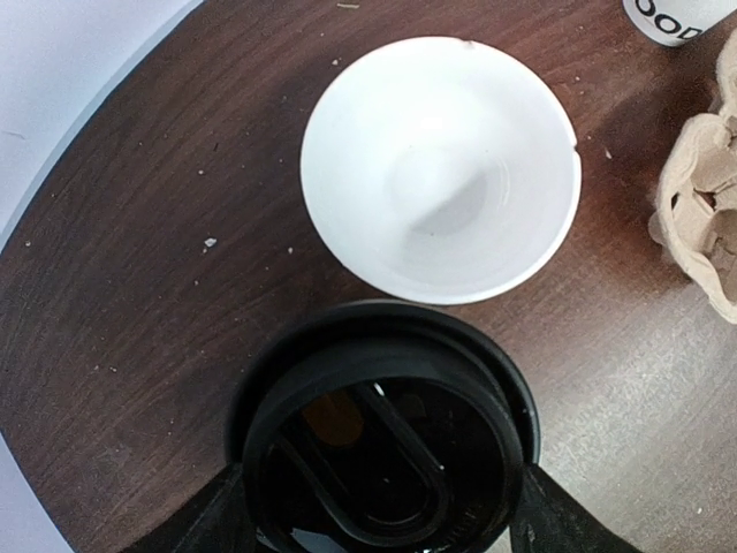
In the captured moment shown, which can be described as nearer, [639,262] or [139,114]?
[639,262]

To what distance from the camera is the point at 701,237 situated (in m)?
0.187

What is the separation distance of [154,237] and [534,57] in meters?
0.276

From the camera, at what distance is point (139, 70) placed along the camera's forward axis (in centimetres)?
23.6

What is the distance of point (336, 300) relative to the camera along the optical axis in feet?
0.713

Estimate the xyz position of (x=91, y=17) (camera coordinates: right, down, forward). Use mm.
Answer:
(-224, -211, 193)

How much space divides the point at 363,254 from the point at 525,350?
0.111 m

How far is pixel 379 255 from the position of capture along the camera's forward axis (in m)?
0.169

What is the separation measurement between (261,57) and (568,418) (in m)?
0.302

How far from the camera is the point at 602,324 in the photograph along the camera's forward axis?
7.86 inches

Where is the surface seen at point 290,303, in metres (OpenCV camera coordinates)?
(-0.051, 0.009, 0.220)

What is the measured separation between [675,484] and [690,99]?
0.881 feet

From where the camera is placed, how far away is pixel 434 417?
0.092 m

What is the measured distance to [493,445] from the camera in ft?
0.290

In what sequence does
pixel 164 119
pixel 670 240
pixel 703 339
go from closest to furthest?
pixel 670 240, pixel 703 339, pixel 164 119

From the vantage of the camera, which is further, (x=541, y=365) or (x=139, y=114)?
(x=139, y=114)

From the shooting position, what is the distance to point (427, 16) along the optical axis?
0.210 m

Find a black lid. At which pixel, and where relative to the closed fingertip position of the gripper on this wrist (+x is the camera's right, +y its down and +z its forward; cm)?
(386, 438), offset (0.1, -1.5, 0.0)
